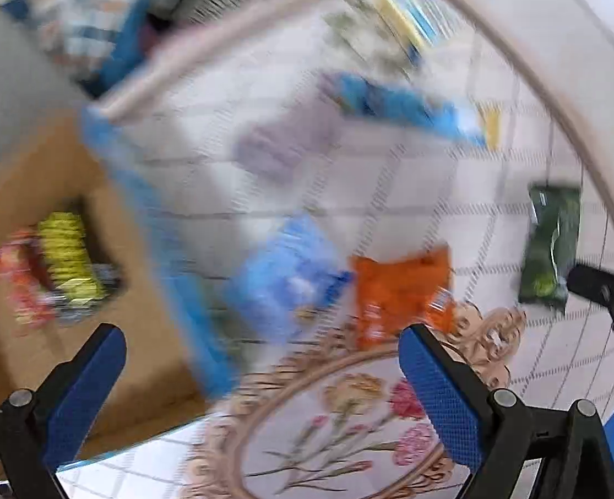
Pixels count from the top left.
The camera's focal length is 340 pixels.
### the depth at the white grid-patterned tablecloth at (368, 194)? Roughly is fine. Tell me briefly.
Measured from the camera, the white grid-patterned tablecloth at (368, 194) is 0.29 meters away.

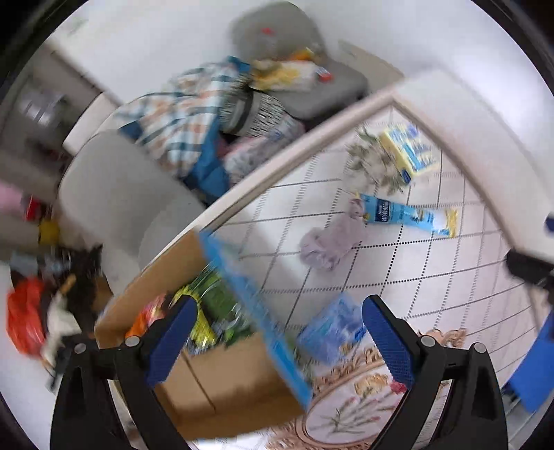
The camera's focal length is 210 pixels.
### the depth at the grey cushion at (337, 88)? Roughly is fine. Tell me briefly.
Measured from the camera, the grey cushion at (337, 88) is 0.69 meters away.

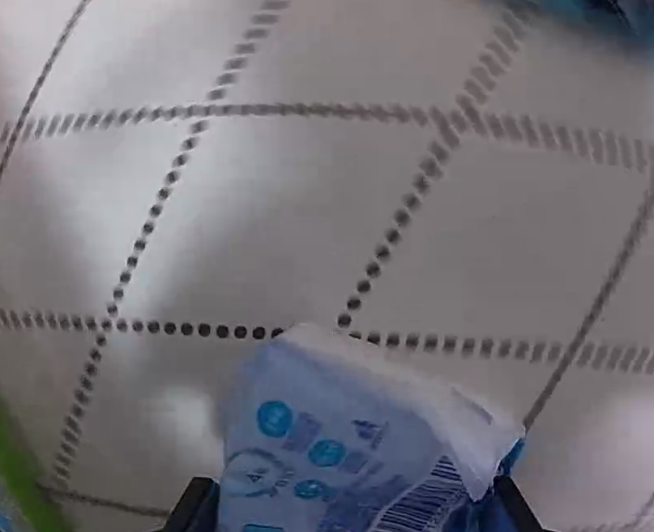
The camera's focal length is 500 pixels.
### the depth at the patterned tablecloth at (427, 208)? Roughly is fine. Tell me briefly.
Measured from the camera, the patterned tablecloth at (427, 208) is 0.09 meters away.

